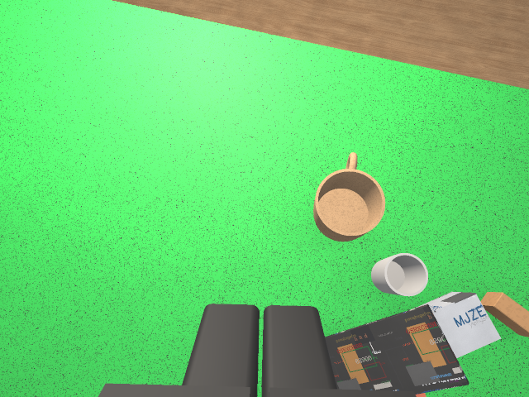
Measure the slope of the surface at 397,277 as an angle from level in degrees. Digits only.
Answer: 0
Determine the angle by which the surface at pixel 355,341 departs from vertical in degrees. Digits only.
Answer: 57
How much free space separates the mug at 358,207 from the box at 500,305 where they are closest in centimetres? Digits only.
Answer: 17
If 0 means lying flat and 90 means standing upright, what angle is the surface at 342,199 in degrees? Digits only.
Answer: 0
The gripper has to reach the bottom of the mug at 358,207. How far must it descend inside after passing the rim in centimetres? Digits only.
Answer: 7
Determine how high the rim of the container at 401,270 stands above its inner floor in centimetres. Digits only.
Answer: 8
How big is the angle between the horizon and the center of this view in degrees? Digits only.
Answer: 75
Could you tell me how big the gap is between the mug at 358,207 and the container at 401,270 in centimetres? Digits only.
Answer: 4
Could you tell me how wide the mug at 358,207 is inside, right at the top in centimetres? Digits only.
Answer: 8
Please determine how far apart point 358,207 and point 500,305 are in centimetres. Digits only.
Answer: 21
